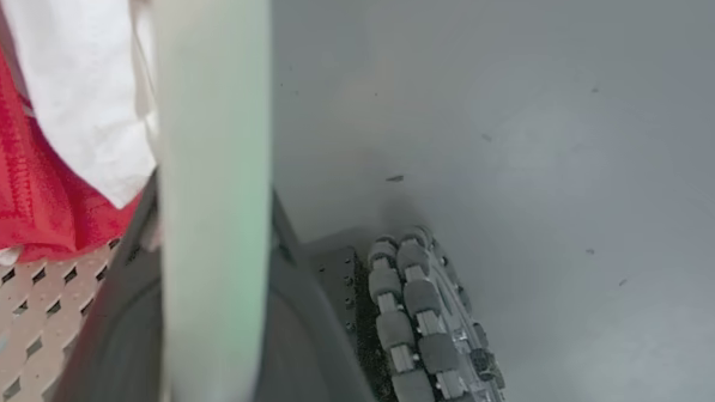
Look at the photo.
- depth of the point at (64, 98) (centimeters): 16.5
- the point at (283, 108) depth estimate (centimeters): 25.2
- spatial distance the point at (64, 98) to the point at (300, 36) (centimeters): 10.2
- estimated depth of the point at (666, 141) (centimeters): 26.4
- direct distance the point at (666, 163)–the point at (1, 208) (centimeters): 25.4
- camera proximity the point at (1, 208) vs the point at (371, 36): point at (1, 208)
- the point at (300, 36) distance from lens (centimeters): 23.5
